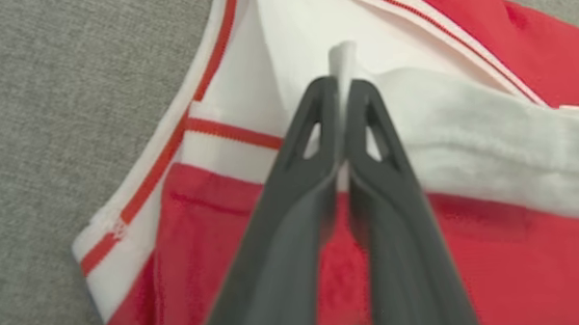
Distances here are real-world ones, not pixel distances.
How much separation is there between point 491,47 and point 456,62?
0.024 meters

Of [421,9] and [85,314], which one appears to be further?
[421,9]

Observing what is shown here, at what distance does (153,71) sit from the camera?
13.8 cm

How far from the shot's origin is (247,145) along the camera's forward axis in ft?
0.460

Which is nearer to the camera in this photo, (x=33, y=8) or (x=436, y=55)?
(x=33, y=8)

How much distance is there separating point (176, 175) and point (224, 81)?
0.099 ft

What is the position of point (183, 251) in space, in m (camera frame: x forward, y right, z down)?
(0.130, -0.025, 0.021)

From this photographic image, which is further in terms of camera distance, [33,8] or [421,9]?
[421,9]

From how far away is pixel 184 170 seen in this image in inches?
5.30

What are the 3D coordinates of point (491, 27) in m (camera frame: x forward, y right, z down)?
(0.199, 0.083, -0.055)

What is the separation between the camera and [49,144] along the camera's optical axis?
4.87 inches

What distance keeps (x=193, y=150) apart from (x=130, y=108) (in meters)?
0.019

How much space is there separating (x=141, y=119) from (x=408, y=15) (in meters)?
0.099

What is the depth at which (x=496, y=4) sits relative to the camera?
8.15 inches

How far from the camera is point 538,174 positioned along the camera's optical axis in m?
0.161

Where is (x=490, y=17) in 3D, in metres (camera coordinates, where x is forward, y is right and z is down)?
(0.201, 0.083, -0.060)

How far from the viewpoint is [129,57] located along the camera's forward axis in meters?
0.136

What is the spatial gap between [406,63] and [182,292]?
10.0 cm

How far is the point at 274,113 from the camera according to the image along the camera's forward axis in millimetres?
144

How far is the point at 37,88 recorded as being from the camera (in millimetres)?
125

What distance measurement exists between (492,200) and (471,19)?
0.075 metres
